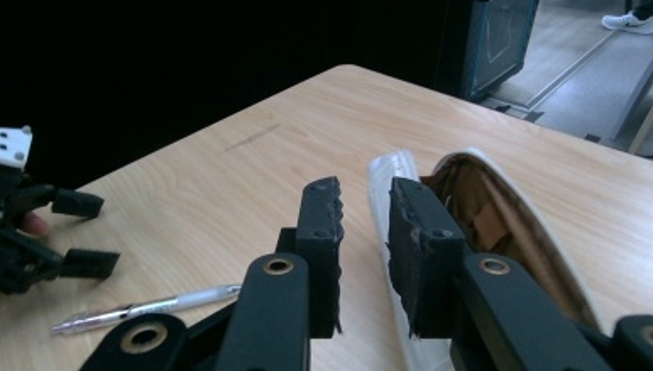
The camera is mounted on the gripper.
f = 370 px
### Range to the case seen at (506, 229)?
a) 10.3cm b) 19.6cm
b)

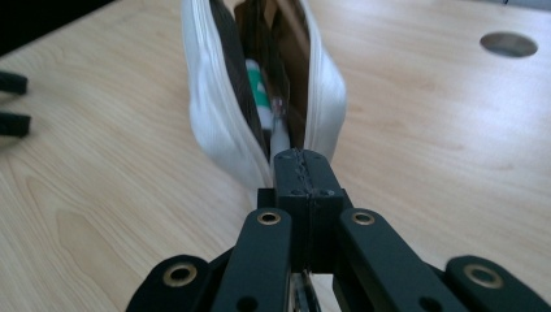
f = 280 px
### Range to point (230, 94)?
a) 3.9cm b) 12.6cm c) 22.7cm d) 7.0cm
b)

